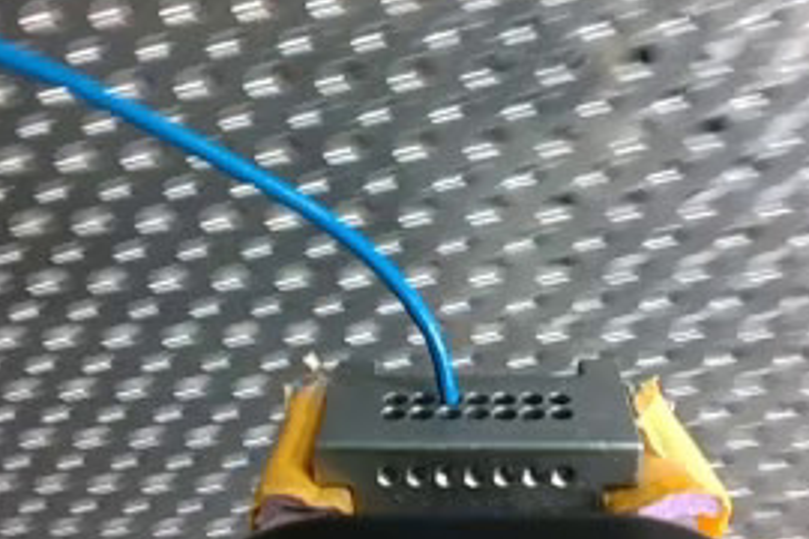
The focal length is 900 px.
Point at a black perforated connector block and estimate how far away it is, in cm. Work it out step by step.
Pixel: (516, 453)
Edges: (319, 437), (636, 437)
Span in pixels = 636 - 319 = 317 px
Real span: about 4.0 cm
Distance from the camera = focal length * real span / span in pixels = 900 * 4.0 / 317 = 11.4 cm
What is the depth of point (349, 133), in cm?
25.6
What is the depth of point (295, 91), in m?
0.250
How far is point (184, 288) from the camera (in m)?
0.284
